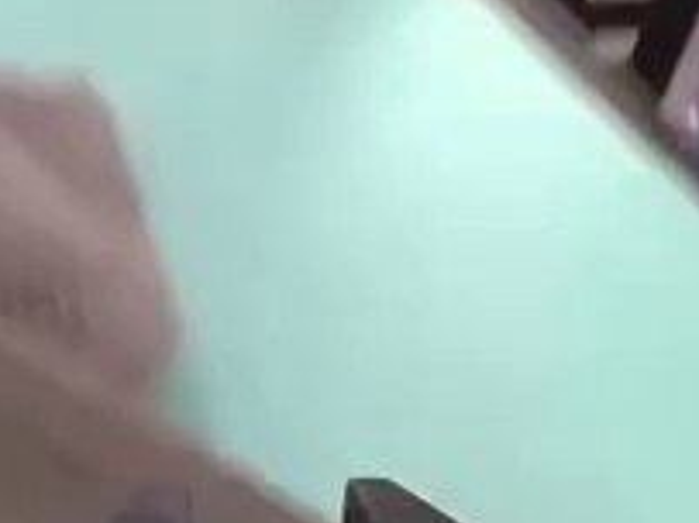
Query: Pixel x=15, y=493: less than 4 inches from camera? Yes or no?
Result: no
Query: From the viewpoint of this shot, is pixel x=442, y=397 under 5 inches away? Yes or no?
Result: no
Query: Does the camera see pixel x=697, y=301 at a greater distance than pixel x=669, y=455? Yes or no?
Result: yes
